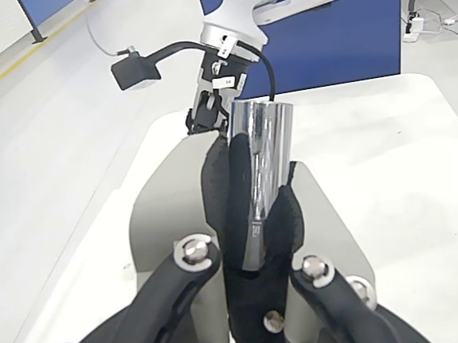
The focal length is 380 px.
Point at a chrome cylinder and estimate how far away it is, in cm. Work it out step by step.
Pixel: (261, 126)
Edges: (252, 270), (262, 101)
Size in pixels = sqrt((262 - 252)**2 + (270 - 101)**2) = 169 px
Actual size ~ 5.2 cm
Depth = focal length * actual size / size in pixels = 380 * 5.2 / 169 = 11.7 cm
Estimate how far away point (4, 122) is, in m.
2.602
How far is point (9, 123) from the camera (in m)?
2.563
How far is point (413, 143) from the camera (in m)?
0.606
